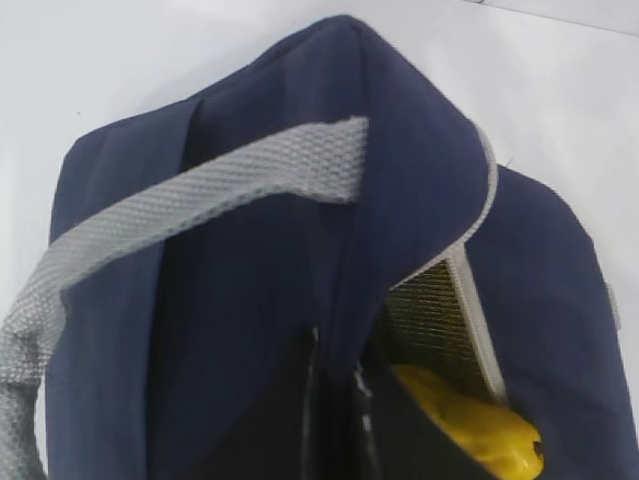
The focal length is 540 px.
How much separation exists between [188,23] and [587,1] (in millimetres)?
364

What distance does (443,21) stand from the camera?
470mm

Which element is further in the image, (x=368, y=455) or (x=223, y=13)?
(x=223, y=13)

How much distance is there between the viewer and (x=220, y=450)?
2.89 inches

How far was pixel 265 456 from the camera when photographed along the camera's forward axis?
0.235 ft

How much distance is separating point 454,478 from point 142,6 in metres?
0.391

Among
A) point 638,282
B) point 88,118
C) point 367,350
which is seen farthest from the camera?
point 638,282

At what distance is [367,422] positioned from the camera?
0.081 meters

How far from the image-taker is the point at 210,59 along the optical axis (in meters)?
0.385

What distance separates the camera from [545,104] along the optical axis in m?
0.492

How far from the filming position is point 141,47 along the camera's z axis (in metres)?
0.369

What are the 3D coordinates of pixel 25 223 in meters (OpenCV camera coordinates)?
(-0.169, -0.010, 0.313)

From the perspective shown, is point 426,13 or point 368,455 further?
point 426,13

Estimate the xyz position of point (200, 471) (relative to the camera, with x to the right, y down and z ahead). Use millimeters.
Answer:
(-15, 29, 68)

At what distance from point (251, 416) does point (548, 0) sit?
522mm

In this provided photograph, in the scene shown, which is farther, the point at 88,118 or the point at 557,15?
the point at 557,15

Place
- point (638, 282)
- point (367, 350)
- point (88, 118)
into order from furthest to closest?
point (638, 282), point (88, 118), point (367, 350)

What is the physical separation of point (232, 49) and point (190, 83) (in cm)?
4.3

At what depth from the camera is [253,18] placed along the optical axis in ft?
1.328

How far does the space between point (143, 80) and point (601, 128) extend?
41.3 cm

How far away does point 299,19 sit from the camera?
41.9 cm

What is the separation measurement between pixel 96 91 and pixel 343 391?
1.052 feet

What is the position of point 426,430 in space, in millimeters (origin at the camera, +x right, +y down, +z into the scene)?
(15, 27, 79)
